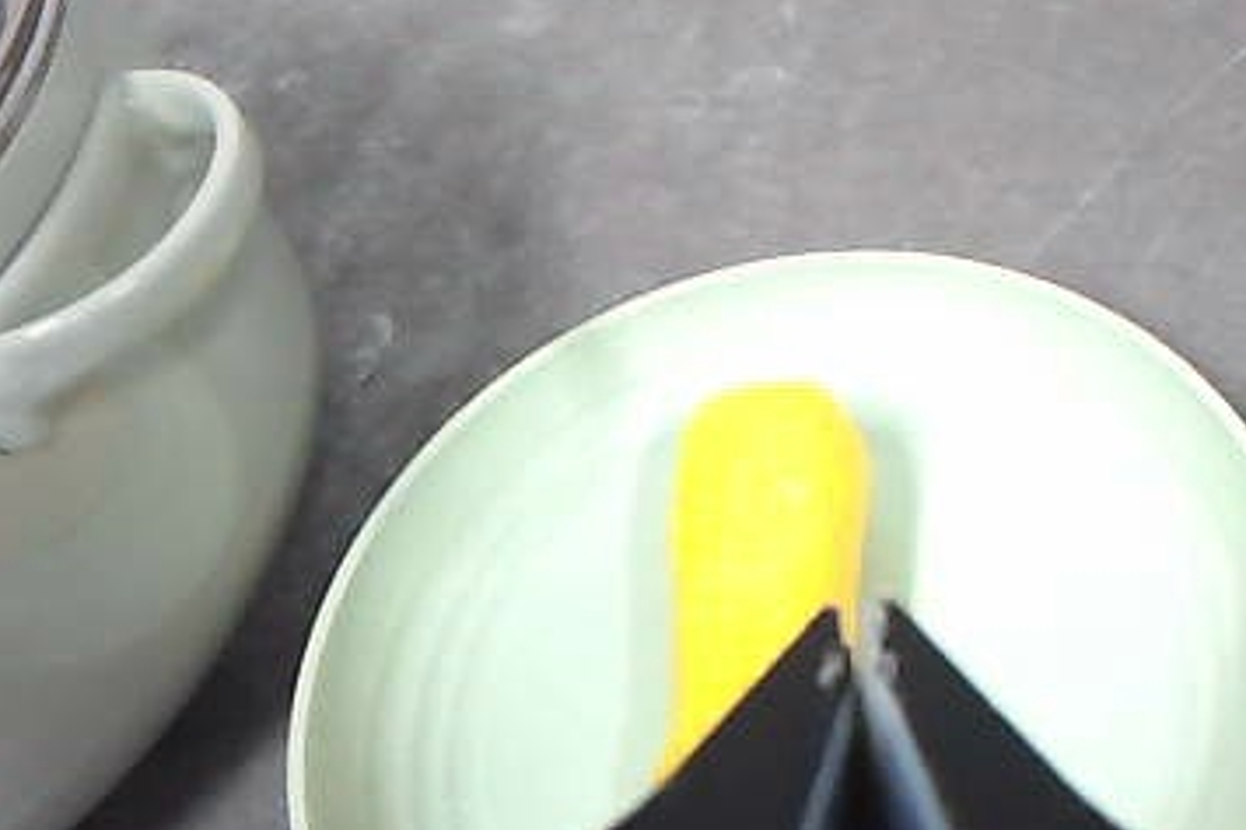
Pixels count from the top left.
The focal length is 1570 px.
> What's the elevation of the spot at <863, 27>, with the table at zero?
0.0 cm
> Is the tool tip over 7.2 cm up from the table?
yes
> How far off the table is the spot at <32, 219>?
12.3 cm
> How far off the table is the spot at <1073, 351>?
1.9 cm
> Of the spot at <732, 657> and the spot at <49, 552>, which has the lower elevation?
the spot at <732, 657>
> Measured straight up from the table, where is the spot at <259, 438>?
5.5 cm
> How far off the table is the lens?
29.1 cm
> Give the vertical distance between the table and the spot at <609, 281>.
0.0 cm
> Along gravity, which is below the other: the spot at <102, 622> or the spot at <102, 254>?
the spot at <102, 622>
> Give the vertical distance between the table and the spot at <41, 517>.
8.6 cm
